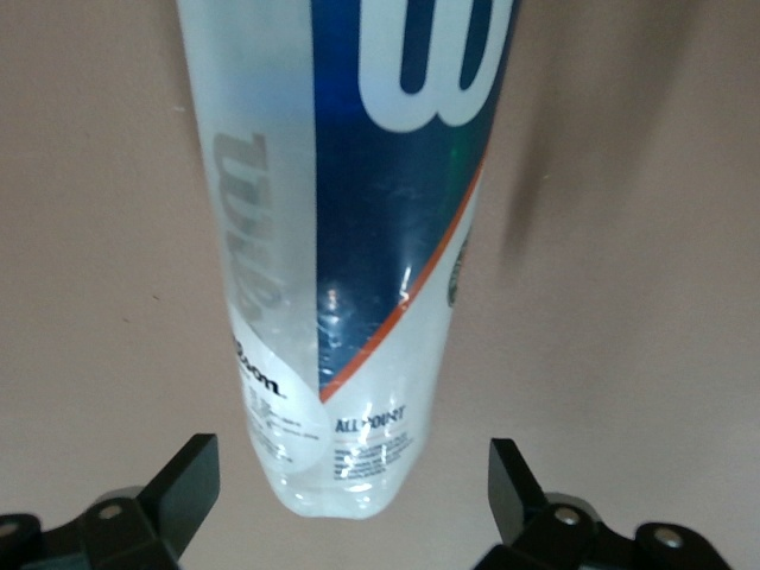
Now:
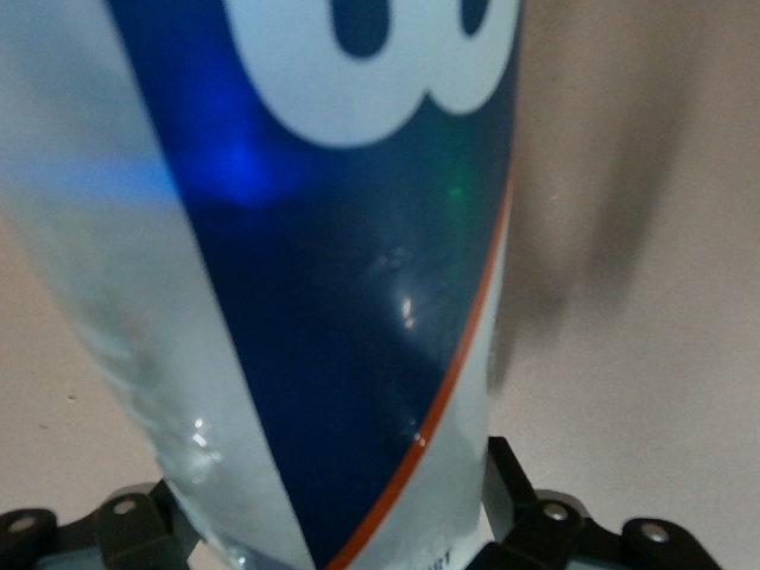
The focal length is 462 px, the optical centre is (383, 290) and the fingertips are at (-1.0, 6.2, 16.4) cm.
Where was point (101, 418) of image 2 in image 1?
[174, 317]
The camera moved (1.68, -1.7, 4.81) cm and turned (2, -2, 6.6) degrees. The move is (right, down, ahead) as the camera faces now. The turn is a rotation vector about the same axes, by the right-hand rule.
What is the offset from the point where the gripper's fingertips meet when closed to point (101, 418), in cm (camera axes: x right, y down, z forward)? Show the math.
Same point in image 1: (174, 317)
Lens distortion: small
Without the rotation = (174, 317) rotated by (-2, 2, -6.6) degrees = (198, 355)
Shift in x = 198 - 101 = 97 px
Pixels from centre = 198 - 383 = -185 px
Depth = (focal length * move right - pixels from centre * move ahead) / shift = (462 * 1.68 - (-185) * 4.81) / 97 = (776.16 - (-889.85)) / 97 = 1666.01 / 97 = 17.2 cm
Right of the camera = (x - centre x) * depth / focal length = (101 - 383) * 17.2 / 462 = -10.5 cm
Down from the camera = (y - centre y) * depth / focal length = (418 - 290) * 17.2 / 462 = 4.8 cm
Offset = (right, down, depth) - fingertips = (-10.5, 4.8, 17.2) - (-1.0, 6.2, 16.4) = (-9.5, -1.4, 0.8) cm
Would closing now pinch that exact spot? no
